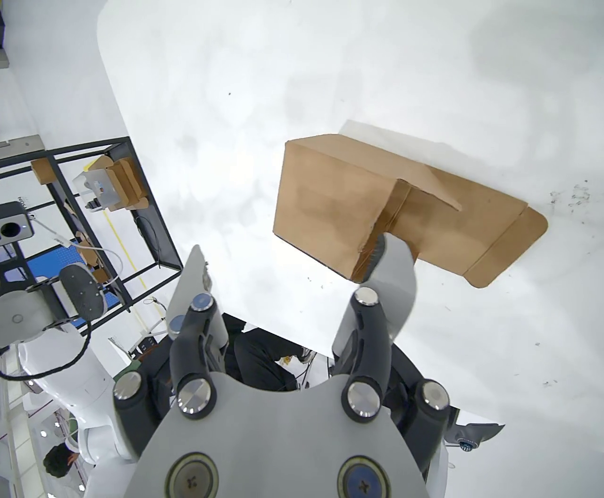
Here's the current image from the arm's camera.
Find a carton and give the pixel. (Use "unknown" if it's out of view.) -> (330, 203)
